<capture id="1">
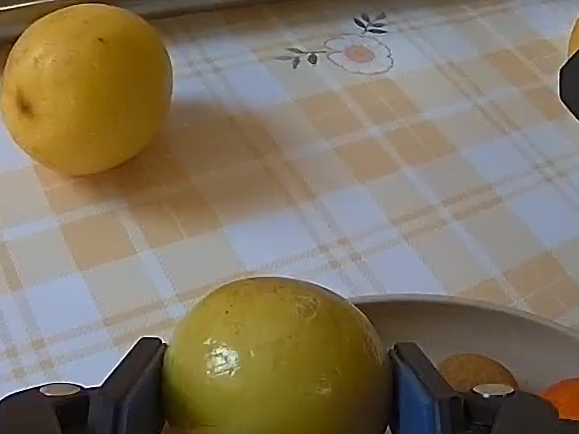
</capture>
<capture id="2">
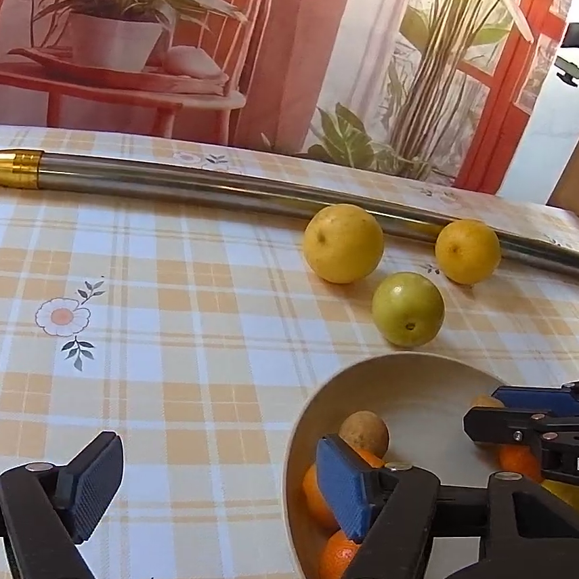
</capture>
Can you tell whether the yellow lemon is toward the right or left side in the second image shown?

Right

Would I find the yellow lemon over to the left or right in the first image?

Left

